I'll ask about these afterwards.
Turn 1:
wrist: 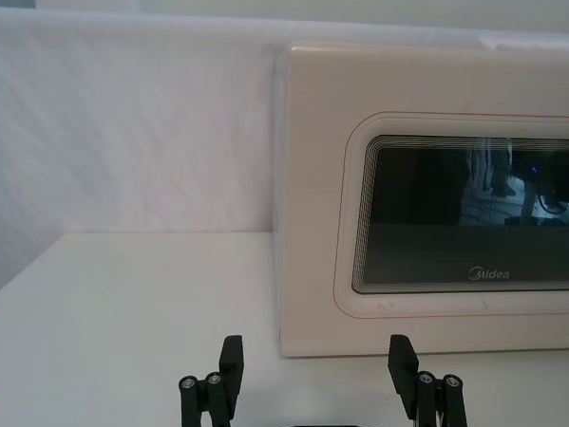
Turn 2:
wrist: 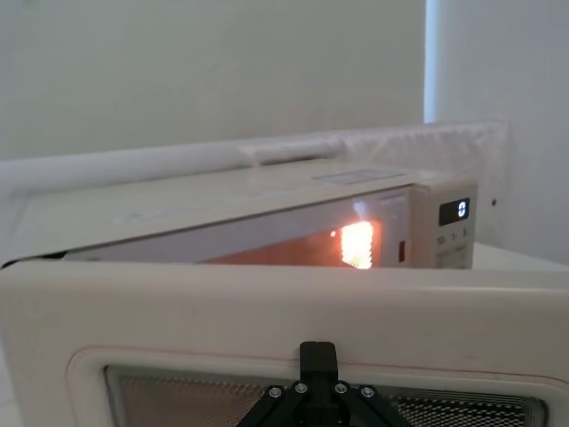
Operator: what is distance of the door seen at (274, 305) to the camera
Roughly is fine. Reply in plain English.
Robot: The camera is 17 centimetres from the door seen at (274, 305).
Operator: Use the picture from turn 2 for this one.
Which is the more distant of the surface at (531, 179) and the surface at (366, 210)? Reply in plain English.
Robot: The surface at (531, 179) is further away.
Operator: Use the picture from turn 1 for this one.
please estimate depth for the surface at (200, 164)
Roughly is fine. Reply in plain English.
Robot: The camera is 55 centimetres from the surface at (200, 164).
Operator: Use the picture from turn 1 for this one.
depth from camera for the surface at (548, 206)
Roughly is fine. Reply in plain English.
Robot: Its depth is about 28 centimetres.
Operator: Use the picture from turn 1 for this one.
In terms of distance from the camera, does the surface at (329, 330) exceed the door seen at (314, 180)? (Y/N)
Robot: Y
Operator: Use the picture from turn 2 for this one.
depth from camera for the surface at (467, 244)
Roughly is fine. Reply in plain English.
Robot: I'd estimate 41 centimetres.
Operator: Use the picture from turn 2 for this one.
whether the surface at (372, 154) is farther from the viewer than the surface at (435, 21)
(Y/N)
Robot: N
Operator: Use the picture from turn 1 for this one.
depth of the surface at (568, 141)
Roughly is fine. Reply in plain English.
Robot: 25 centimetres.
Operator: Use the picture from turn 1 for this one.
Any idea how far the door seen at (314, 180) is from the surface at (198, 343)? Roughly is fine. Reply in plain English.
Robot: I'd say 21 centimetres.
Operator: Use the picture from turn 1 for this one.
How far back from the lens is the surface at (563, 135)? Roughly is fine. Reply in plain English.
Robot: About 25 centimetres.
